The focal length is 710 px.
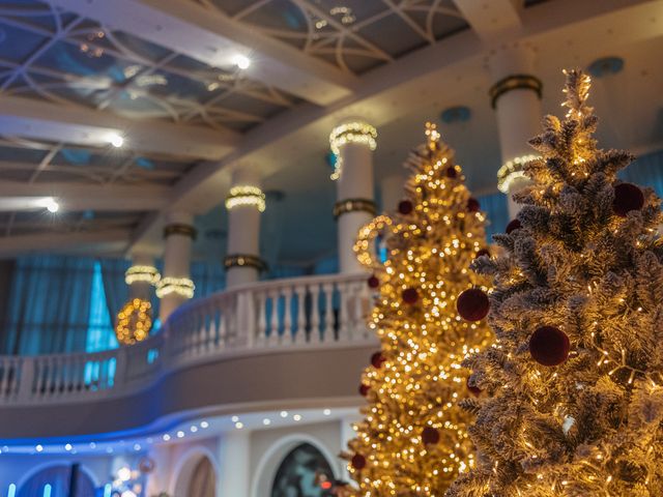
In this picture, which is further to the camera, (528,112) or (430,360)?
(528,112)

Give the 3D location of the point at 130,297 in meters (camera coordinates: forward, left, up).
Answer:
(14.43, 4.09, -1.00)

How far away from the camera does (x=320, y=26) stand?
8953mm

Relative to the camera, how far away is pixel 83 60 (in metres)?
9.26

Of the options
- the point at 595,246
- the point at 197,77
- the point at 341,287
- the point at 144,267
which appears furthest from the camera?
the point at 144,267

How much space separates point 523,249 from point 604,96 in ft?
28.3

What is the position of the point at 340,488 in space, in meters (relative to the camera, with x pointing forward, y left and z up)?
(5.12, -0.06, -1.73)

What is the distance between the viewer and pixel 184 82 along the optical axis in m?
9.98

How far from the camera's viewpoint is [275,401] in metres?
7.32

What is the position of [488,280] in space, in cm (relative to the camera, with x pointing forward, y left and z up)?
(498, -110, -22)

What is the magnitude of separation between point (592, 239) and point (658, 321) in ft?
1.48

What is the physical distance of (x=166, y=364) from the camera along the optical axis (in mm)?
8523

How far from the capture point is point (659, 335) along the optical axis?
238cm

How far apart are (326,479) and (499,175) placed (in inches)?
165

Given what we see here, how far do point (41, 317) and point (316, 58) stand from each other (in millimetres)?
9932

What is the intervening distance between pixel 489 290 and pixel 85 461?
10.4 metres

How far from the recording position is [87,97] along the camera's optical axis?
33.1 feet

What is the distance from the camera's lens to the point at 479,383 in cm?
285

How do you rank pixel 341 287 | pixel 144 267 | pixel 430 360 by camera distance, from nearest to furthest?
pixel 430 360 < pixel 341 287 < pixel 144 267

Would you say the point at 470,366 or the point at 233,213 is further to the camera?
the point at 233,213

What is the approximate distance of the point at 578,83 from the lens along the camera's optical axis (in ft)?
9.98

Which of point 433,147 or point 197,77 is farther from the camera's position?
point 197,77

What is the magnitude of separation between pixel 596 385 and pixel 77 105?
932cm
